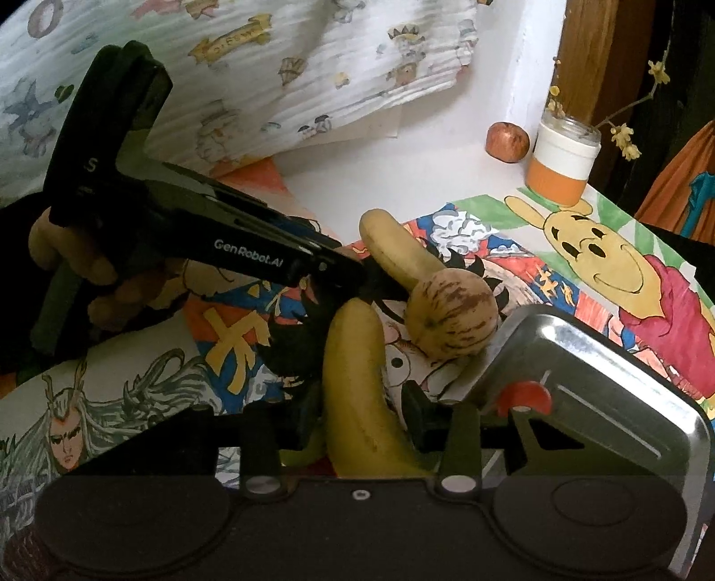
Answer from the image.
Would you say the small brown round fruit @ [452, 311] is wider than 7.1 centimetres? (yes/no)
No
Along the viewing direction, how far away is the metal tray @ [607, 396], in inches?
6.9 inches
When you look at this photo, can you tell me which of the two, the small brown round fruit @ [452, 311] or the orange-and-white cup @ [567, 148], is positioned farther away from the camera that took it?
The orange-and-white cup
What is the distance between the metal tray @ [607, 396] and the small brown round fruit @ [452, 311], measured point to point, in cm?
13.3 centimetres
